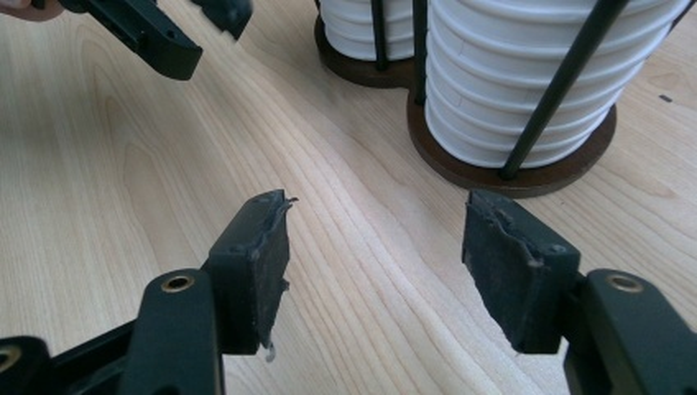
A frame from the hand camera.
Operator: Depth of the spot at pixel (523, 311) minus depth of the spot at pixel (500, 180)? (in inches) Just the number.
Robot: -4.1
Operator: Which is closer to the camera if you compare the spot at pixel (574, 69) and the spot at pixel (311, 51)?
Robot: spot at pixel (574, 69)
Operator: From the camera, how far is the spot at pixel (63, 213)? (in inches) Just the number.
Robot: 9.2
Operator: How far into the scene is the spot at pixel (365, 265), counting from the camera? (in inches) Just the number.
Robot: 7.1
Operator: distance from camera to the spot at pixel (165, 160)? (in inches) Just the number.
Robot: 9.4
